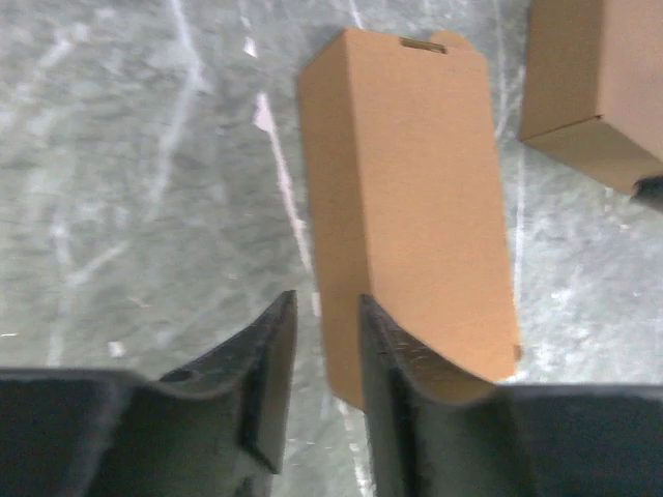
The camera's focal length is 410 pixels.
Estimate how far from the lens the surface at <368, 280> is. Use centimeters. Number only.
18.2

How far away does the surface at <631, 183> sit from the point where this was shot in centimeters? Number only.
36.6

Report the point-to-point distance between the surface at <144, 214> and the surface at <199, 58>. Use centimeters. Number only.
8.4

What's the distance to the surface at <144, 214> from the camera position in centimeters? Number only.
18.8

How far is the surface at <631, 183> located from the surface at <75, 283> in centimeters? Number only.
43.6

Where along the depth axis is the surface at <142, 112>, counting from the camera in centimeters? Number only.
18.9

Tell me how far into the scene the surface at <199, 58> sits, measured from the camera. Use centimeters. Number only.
20.3

